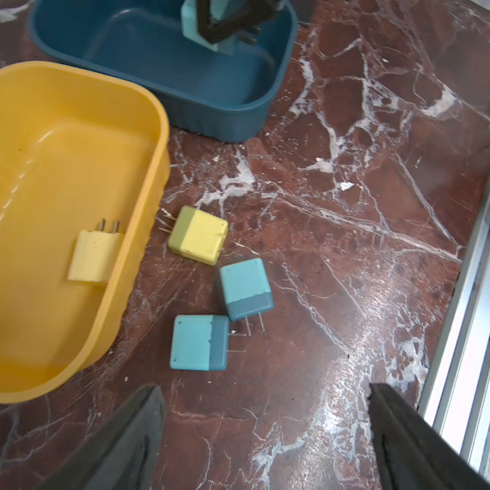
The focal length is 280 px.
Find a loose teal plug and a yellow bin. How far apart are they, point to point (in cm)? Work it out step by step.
Loose teal plug: at (244, 288), depth ≈ 24.4 cm
Yellow bin: at (145, 105), depth ≈ 25.4 cm
Offset across the image ≈ 18.2 cm
Depth offset = 25.4 - 24.4 = 1.0 cm
Distance = sqrt(offset across the image^2 + depth offset^2) = sqrt(18.2^2 + 1.0^2) = 18.2 cm
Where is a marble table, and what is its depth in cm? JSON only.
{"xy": [360, 220], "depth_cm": 30.4}
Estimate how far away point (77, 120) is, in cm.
29.2
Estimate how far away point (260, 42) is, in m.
0.34
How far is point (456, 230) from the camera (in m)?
0.31
